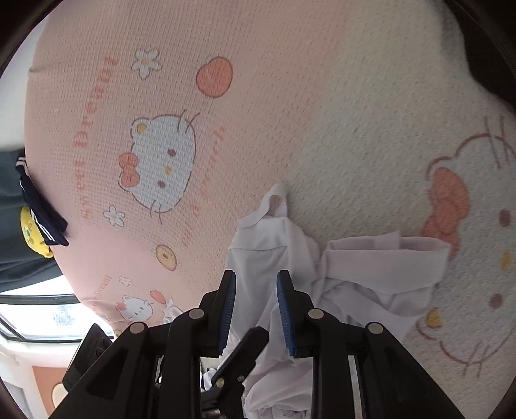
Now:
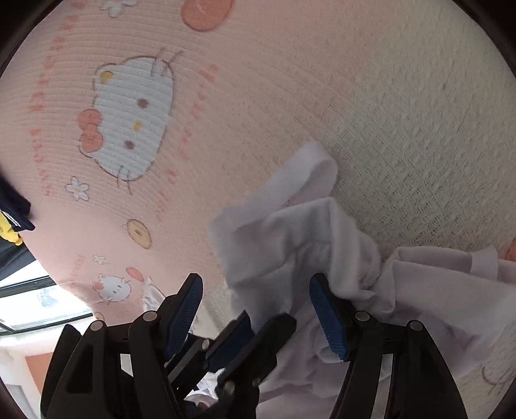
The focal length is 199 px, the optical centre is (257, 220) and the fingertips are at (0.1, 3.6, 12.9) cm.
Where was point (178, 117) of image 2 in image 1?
[199, 165]
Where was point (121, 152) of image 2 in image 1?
[154, 189]
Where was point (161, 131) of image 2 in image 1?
[187, 175]
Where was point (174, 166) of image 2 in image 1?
[197, 202]
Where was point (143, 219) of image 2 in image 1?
[170, 244]
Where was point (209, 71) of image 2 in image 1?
[219, 131]
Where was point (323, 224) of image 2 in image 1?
[284, 233]
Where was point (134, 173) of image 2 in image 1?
[165, 207]
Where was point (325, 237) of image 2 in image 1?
[286, 242]
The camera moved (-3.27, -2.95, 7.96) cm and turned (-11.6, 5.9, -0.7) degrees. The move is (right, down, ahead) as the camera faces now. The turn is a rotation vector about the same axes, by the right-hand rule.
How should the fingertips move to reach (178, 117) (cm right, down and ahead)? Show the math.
Same point in image 1: (199, 165)
Lens distortion: too large to triangulate
Estimated depth: about 22.7 cm
Right of the camera: about -10.8 cm
Down from the camera: about -14.0 cm
From the fingertips = (right, down, depth) - fingertips = (-10.8, -14.0, 22.7) - (0.1, 3.6, 12.9) = (-10.9, -17.6, 9.8) cm
Would the fingertips close on that exact spot? no
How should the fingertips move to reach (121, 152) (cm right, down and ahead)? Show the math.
Same point in image 1: (154, 189)
Lens distortion: too large to triangulate
Estimated depth: about 23.3 cm
Right of the camera: about -20.5 cm
Down from the camera: about -10.2 cm
From the fingertips = (right, down, depth) - fingertips = (-20.5, -10.2, 23.3) - (0.1, 3.6, 12.9) = (-20.6, -13.8, 10.4) cm
Would the fingertips close on that exact spot? no
